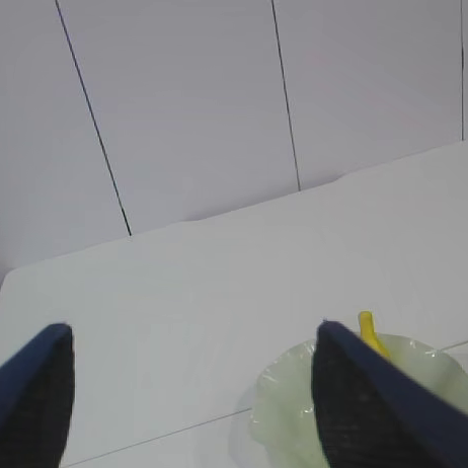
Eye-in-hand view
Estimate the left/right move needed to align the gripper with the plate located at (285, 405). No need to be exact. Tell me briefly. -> My estimate is 10 centimetres right.
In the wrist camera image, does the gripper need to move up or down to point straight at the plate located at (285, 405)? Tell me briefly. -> Down from the camera's view.
